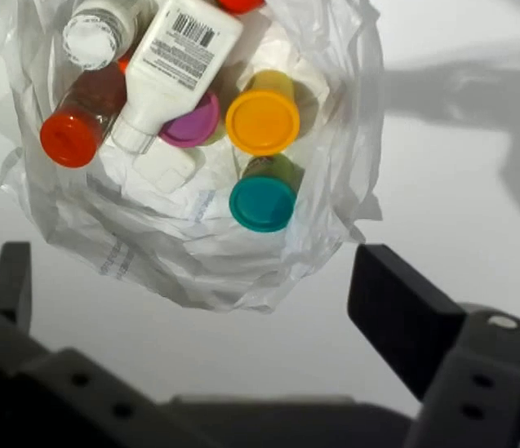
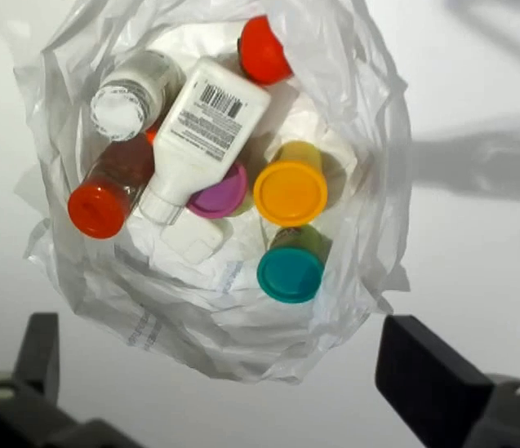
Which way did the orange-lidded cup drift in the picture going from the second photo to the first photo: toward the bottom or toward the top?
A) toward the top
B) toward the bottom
A) toward the top
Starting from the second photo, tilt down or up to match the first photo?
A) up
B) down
B) down
